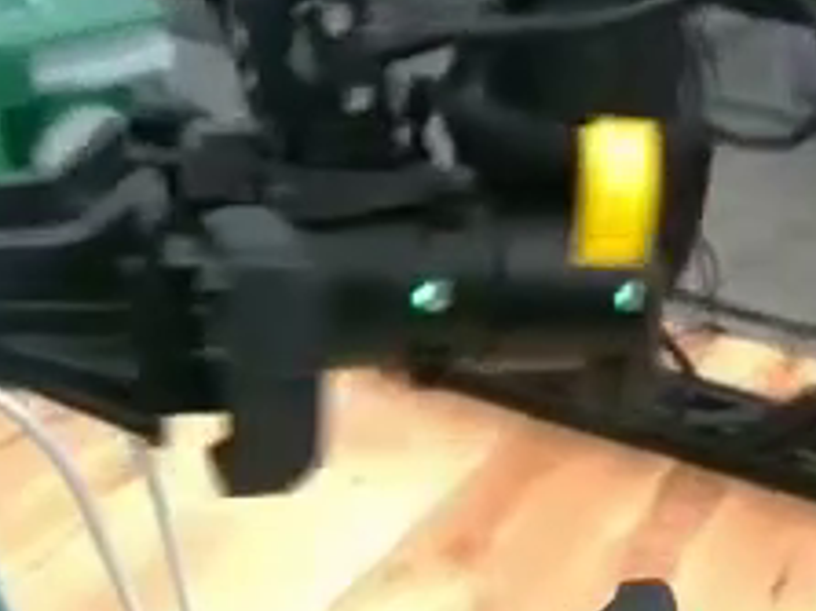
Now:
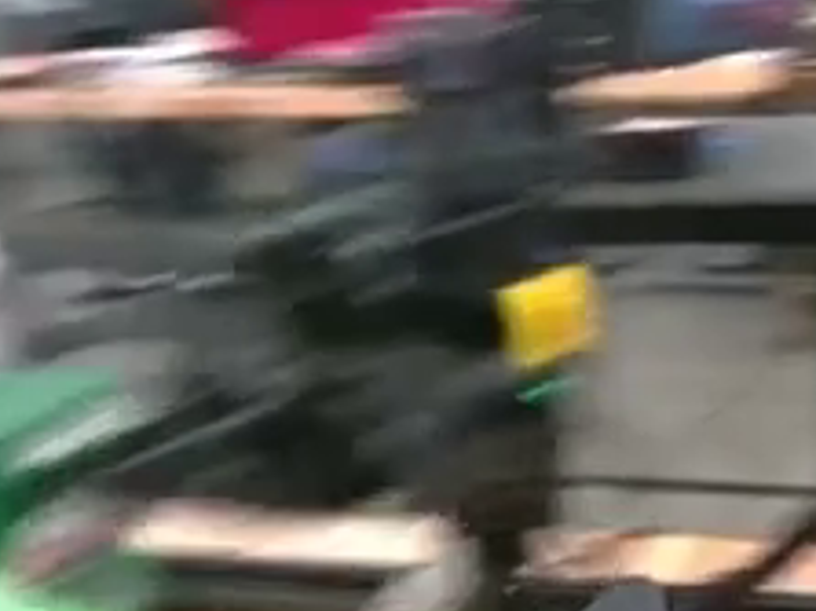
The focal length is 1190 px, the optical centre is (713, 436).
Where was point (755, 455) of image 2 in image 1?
out of view
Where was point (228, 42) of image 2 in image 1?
out of view
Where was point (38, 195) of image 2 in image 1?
out of view
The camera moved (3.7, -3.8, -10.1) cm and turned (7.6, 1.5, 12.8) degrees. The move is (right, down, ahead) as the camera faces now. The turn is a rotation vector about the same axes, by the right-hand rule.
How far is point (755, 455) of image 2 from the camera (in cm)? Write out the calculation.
In image 1: out of view, so can't triangulate
Estimated depth ~ 299.5 cm
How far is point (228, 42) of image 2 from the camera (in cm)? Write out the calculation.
In image 1: out of view, so can't triangulate
Estimated depth ~ 272.5 cm
